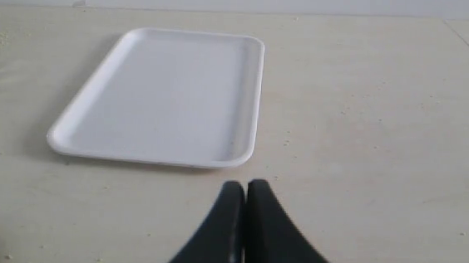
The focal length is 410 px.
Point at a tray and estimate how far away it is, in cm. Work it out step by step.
Location: (171, 97)
Opposite edges: (80, 89), (258, 104)
Size in pixels = √((258 − 80)² + (104 − 89)²) = 179 px
True size ≈ 19.7 cm
Depth = focal length × true size / size in pixels = 410 × 19.7 / 179 = 45.1 cm
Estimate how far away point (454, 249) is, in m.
0.320
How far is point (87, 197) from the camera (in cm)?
34.1
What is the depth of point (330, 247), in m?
0.315
